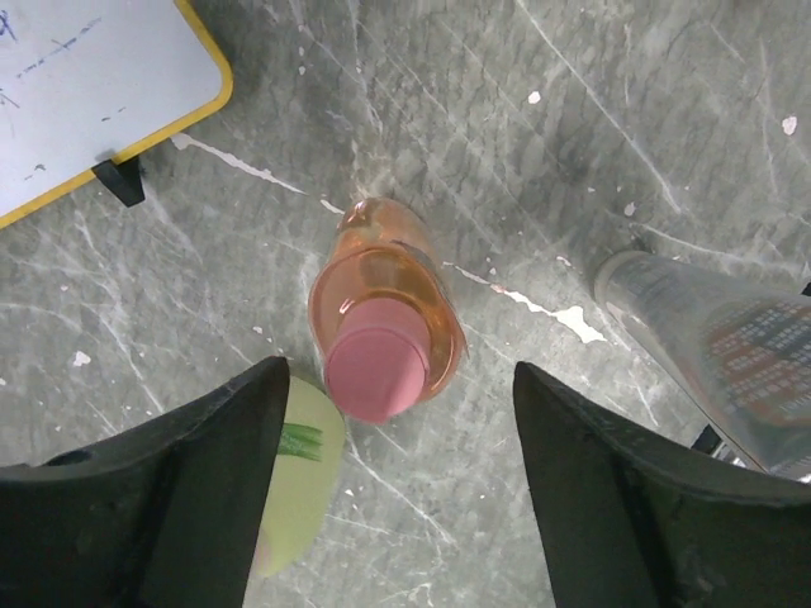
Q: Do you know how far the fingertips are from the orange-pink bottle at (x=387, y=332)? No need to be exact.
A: 2 centimetres
